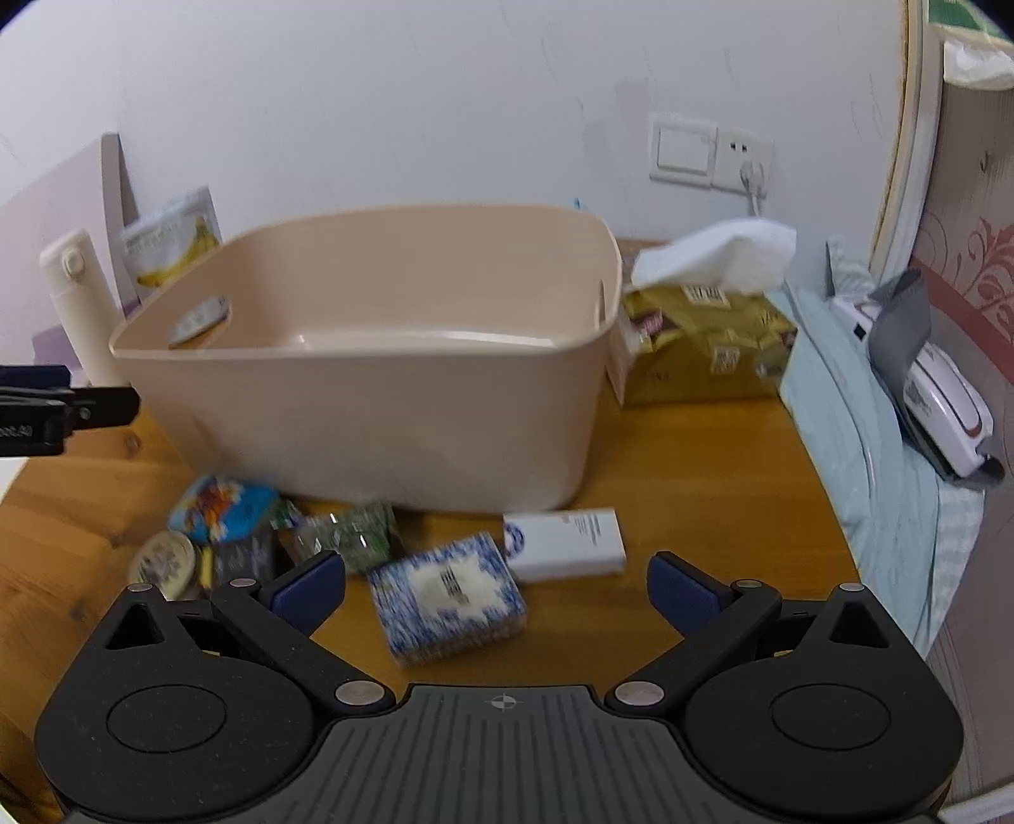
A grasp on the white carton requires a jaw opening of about 3 centimetres.
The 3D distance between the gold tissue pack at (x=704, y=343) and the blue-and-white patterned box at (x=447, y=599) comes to 22 centimetres.
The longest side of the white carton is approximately 6 centimetres.
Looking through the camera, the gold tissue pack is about 28 centimetres away.
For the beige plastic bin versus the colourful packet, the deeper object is the colourful packet.
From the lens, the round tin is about 22 centimetres away.
